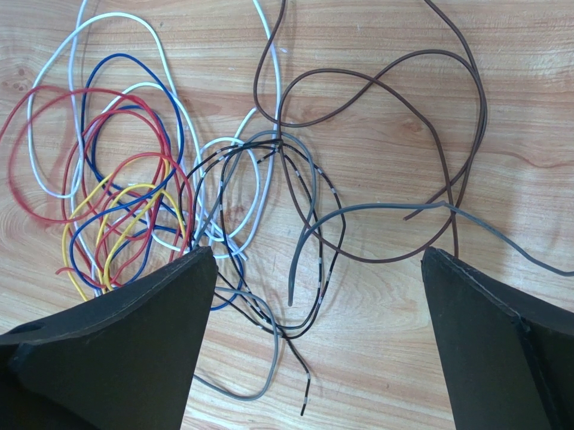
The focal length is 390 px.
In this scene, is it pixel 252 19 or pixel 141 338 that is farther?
pixel 252 19

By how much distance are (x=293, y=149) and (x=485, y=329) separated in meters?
0.145

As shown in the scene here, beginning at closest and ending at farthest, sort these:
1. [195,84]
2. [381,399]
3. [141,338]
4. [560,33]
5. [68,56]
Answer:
[141,338], [560,33], [381,399], [195,84], [68,56]

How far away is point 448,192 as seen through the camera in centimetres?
18.0

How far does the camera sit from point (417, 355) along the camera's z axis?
0.192 meters

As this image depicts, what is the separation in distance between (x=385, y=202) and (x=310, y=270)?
0.183ft

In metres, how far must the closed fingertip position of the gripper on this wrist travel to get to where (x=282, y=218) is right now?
0.070

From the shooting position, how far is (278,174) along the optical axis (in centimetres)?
21.5

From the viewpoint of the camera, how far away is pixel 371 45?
19.0cm

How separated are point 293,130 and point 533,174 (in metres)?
0.120

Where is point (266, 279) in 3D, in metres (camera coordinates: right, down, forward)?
(-0.011, 0.037, 0.223)

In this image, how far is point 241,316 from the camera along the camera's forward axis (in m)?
0.231

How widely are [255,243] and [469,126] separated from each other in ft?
0.422

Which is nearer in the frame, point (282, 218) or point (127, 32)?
point (282, 218)

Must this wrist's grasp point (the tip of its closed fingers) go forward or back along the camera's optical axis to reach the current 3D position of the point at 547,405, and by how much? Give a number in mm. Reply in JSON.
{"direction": "back", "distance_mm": 86}

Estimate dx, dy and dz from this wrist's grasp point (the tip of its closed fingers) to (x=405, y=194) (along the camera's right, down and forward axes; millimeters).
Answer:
(47, -27, 40)

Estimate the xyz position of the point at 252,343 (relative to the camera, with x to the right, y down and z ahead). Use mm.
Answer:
(-20, 76, 229)

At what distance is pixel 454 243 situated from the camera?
180 mm

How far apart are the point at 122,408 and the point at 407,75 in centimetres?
17.6

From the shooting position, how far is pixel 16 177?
0.298 m

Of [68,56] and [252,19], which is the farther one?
[68,56]

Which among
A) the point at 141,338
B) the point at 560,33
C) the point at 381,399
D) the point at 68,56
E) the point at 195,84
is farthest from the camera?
the point at 68,56

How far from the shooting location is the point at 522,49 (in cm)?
16.4

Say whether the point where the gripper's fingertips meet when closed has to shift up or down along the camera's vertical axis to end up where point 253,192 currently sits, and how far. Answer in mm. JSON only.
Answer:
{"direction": "up", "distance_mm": 29}

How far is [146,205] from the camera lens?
243mm

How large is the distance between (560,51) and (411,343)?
15.3cm

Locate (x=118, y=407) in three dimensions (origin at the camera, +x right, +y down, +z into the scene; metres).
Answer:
(-0.035, 0.040, 0.083)
